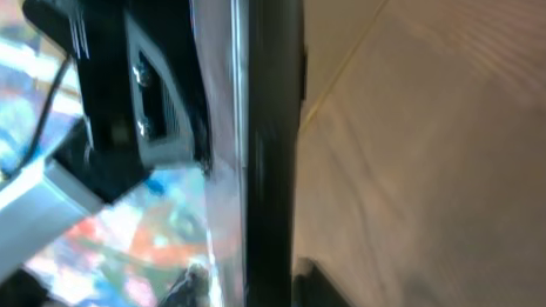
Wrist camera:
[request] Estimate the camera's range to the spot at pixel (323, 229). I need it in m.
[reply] 0.655 m, roughly.
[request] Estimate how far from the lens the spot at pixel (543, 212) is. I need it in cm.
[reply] About 33.8 cm.
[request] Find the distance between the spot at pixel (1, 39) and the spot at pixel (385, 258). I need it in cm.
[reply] That's roughly 84.5 cm.
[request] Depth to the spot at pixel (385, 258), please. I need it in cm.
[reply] The spot at pixel (385, 258) sits about 49.1 cm away.
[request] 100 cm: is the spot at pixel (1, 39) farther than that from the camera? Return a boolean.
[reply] false
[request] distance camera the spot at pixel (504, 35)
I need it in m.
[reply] Looks like 0.447 m.
